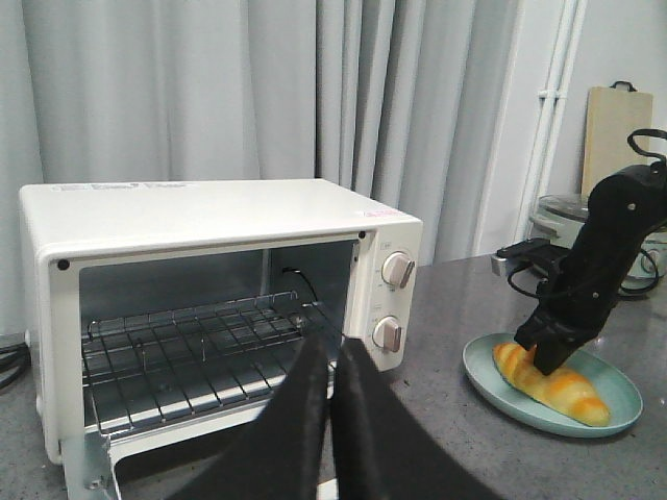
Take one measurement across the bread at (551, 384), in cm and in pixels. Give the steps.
Actual size: about 4.9 cm
Edge pixels: (541, 403), (561, 366)
Size in the image = sqrt((561 - 541)^2 + (403 - 366)^2) = 42 px
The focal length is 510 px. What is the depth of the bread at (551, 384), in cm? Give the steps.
Distance from the camera = focal length * actual size / size in the image = 510 * 4.9 / 42 = 59.5 cm
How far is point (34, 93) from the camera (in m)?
0.593
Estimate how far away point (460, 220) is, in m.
1.041
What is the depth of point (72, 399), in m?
0.400
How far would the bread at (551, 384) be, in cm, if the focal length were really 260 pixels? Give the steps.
Distance from the camera = focal length * actual size / size in the image = 260 * 4.9 / 42 = 30.3 cm
